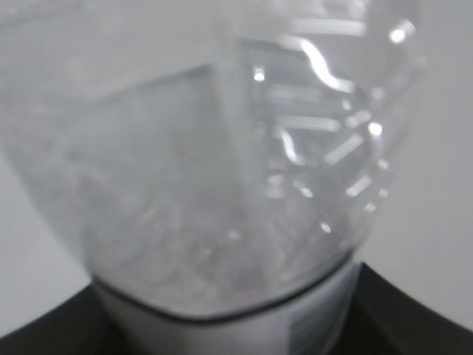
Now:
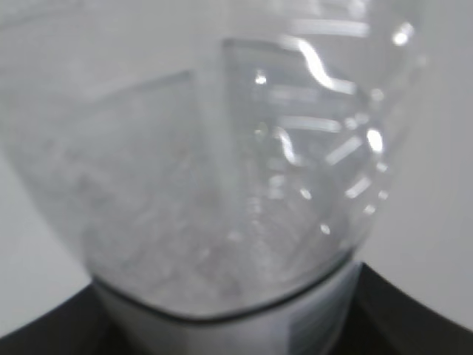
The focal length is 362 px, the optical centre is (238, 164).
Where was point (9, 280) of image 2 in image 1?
[24, 280]
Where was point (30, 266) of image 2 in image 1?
[44, 266]
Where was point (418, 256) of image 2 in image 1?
[429, 254]
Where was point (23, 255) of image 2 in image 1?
[36, 255]
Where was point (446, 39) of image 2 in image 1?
[456, 34]
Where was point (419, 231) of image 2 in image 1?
[430, 229]
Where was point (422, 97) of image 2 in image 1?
[432, 94]
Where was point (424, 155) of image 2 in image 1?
[434, 152]
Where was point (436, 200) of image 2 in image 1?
[447, 197]
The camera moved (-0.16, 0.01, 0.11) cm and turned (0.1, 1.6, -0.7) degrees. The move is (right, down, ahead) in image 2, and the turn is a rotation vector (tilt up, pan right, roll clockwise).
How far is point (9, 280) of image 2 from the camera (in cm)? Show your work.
Same point in image 1: (24, 280)
Lens distortion: small
Without the rotation = (24, 280) rotated by (-0.1, -1.6, 0.7) degrees = (9, 280)
Disparity in x = 9 - 9 = 0 px, too small to triangulate
Depth by eye: about 25.8 cm
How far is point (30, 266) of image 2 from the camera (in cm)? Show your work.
Same point in image 1: (44, 266)
Lens distortion: small
Without the rotation = (44, 266) rotated by (-0.1, -1.6, 0.7) degrees = (29, 266)
Disparity in x = 29 - 30 = -1 px, too small to triangulate
Depth by eye: about 28.4 cm
